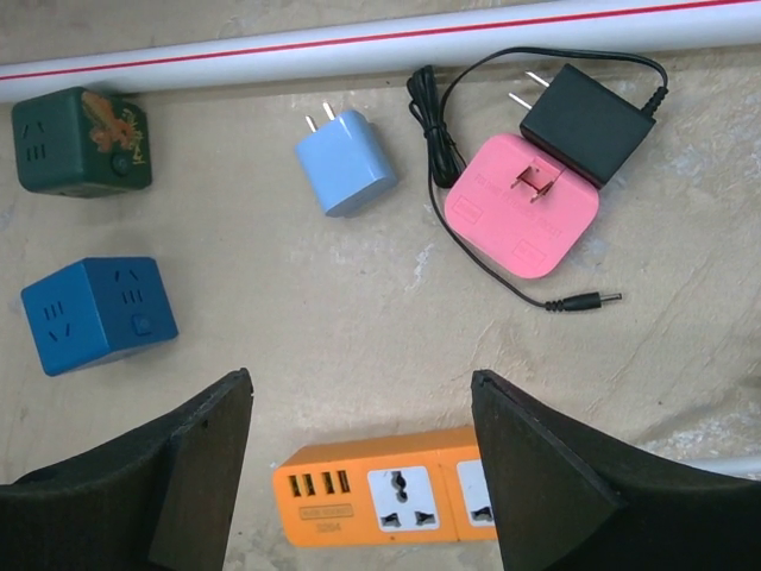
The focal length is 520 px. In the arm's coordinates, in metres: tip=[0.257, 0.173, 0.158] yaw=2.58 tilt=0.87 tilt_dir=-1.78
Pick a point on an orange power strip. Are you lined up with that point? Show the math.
Orange power strip: at (378, 490)
Where the gripper would land if lowered straight down: (464, 337)
Gap right in the image: about -0.039 m
Gap up in the image: about -0.080 m
Image right, in the arm's axes = (cos(yaw), sin(yaw)) = (cos(2.58), sin(2.58)) = (-0.846, 0.533)
Image up, in the arm's axes = (-sin(yaw), cos(yaw)) = (-0.533, -0.846)
Move = gap right * image right + gap up * image up = -0.039 * (-0.846, 0.533) + (-0.080) * (-0.533, -0.846) = (0.076, 0.047) m
Target = tip + move = (0.257, 0.173) + (0.076, 0.047) = (0.333, 0.220) m
Length of the move = sqrt(0.076^2 + 0.047^2) = 0.089 m
Lined up (within 0.02 m)? 0.089 >= 0.02, so no
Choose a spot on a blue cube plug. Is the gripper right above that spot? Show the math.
Blue cube plug: at (94, 306)
Where the gripper would land if lowered straight down: (464, 337)
Gap right in the image: about -0.202 m
Gap up in the image: about 0.016 m
Image right, in the arm's axes = (cos(yaw), sin(yaw)) = (cos(2.58), sin(2.58)) = (-0.846, 0.533)
Image up, in the arm's axes = (-sin(yaw), cos(yaw)) = (-0.533, -0.846)
Move = gap right * image right + gap up * image up = -0.202 * (-0.846, 0.533) + 0.016 * (-0.533, -0.846) = (0.162, -0.121) m
Target = tip + move = (0.257, 0.173) + (0.162, -0.121) = (0.419, 0.052) m
Length of the move = sqrt(0.162^2 + (-0.121)^2) = 0.202 m
Lined up (within 0.02 m)? 0.202 >= 0.02, so no
